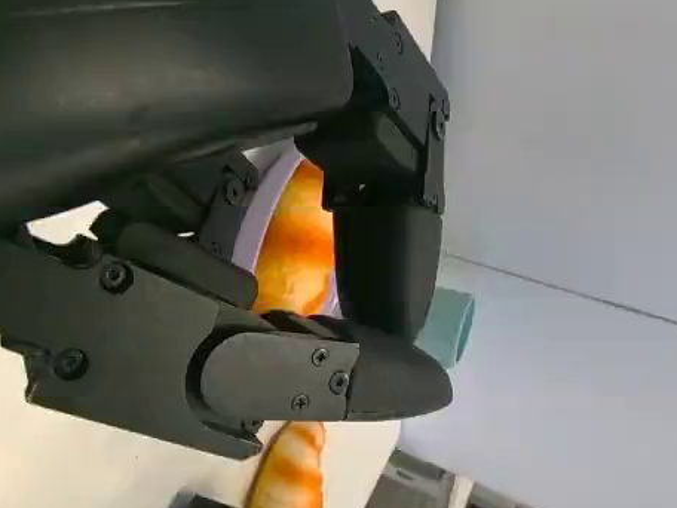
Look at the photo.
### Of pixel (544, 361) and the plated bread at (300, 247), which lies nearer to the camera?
plated bread at (300, 247)

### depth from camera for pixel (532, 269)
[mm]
650

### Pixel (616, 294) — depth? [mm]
601

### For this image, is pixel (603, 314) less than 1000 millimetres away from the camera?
yes

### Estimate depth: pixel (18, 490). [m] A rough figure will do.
0.24

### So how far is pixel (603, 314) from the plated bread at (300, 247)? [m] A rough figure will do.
0.41

